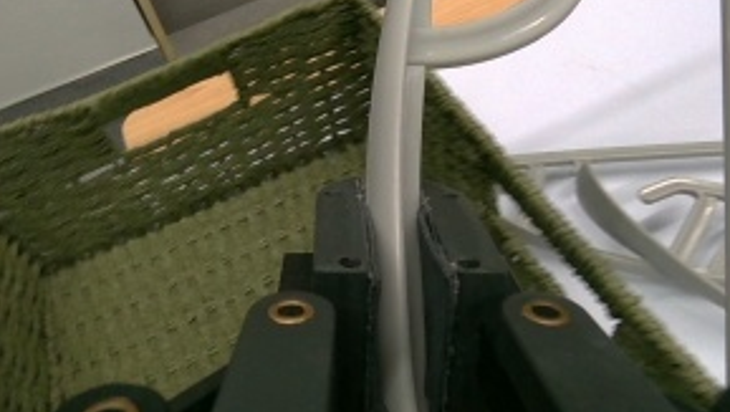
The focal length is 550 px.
[request] At what distance from the camera does pixel (296,24) appear?
[1] 137 millimetres [2] 312 millimetres [3] 207 millimetres [4] 471 millimetres
[reply] 2
[request] distance camera pixel (74,74)
[1] 2474 millimetres [2] 710 millimetres [3] 4621 millimetres [4] 1325 millimetres
[reply] 4
[request] the depth at pixel (135,299)?
[1] 107 millimetres [2] 188 millimetres [3] 587 millimetres [4] 333 millimetres
[reply] 4
[request] Estimate depth: pixel (142,13).
[1] 1331 millimetres [2] 706 millimetres
[reply] 1
[request] the depth at pixel (663,54)?
[1] 260 millimetres [2] 425 millimetres [3] 693 millimetres
[reply] 2
[request] Depth check: which is nearer the camera, pixel (198,256) or pixel (683,362)?
[1] pixel (683,362) [2] pixel (198,256)
[reply] 1
